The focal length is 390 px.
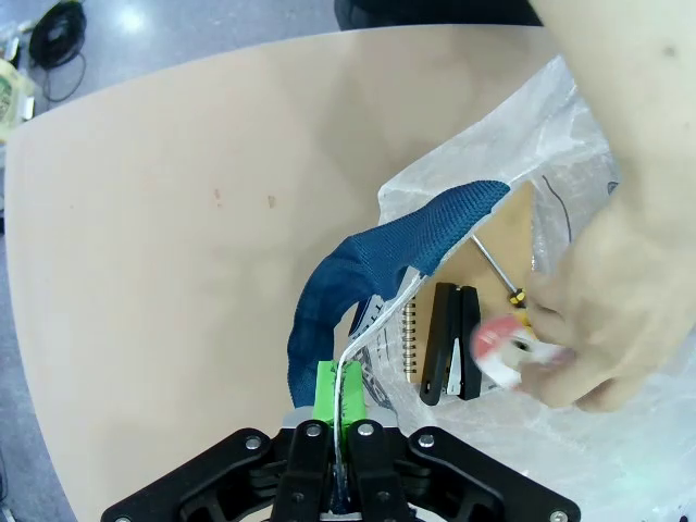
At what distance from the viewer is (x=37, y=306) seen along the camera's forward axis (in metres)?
0.380

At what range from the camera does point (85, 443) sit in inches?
14.84

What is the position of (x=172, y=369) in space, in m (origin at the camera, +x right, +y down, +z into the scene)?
(-0.188, 0.111, 0.386)

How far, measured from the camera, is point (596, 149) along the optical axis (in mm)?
403

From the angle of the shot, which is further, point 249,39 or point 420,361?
point 249,39

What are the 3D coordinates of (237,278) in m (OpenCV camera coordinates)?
(-0.112, 0.013, 0.392)

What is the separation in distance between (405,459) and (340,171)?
337mm

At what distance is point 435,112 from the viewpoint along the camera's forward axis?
40.6 centimetres

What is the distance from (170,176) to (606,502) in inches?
28.00

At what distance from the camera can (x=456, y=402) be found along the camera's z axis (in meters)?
0.396

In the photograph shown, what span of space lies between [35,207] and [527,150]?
0.601 meters

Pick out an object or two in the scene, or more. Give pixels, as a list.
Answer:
- navy handle [370, 272]

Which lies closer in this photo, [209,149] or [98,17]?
[209,149]

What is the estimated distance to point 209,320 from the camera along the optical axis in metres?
0.389

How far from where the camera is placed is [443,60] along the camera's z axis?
409 millimetres

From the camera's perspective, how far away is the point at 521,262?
398 millimetres

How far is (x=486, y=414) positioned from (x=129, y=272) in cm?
42.2
